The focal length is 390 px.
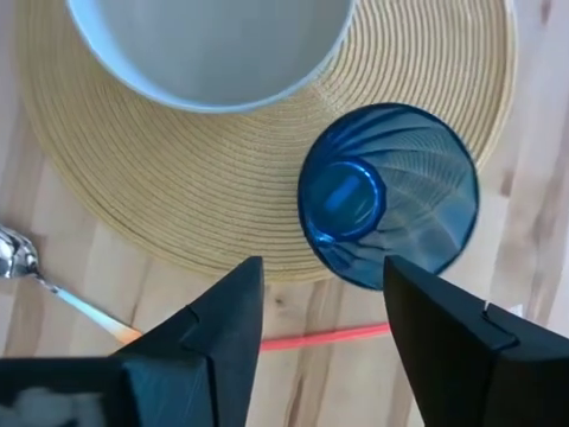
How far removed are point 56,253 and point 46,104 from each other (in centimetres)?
10.7

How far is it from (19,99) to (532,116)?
1.290 feet

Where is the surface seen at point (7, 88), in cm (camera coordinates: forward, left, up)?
(27.8, 19.7, 8.9)

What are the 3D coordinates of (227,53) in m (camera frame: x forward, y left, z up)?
(0.281, 0.042, 0.116)

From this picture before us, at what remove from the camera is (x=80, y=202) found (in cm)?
28.3

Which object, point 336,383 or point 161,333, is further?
point 336,383

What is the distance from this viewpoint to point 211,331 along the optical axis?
2.59 inches

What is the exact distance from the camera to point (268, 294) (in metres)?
0.294

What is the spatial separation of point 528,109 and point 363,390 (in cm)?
26.2

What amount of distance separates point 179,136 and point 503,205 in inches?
10.23

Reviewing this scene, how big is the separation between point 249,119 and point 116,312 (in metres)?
0.173

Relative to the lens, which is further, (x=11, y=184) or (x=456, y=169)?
(x=11, y=184)

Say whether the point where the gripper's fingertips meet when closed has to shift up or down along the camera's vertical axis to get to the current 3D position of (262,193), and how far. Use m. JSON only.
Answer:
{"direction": "up", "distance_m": 0.032}

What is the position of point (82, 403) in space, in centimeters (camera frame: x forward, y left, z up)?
(3.4, 1.8, -1.7)

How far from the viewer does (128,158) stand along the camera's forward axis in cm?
28.4

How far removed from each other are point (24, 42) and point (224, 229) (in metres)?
0.195

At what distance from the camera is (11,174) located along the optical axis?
0.917 feet

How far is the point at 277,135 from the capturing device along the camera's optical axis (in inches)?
11.43

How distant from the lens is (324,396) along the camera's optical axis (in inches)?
11.75

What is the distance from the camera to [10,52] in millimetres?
277

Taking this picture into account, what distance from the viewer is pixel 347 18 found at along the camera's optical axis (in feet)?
0.721

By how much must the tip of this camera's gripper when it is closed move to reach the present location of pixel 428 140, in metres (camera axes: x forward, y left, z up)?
(0.089, -0.061, 0.056)

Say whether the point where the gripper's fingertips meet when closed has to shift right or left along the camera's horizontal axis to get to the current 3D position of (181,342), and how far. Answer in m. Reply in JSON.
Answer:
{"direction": "left", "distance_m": 0.030}

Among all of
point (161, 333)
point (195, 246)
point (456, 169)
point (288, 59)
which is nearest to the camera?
point (161, 333)

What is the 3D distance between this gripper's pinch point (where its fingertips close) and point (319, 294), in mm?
193

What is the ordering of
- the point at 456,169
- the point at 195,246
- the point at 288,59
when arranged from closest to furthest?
the point at 456,169, the point at 288,59, the point at 195,246
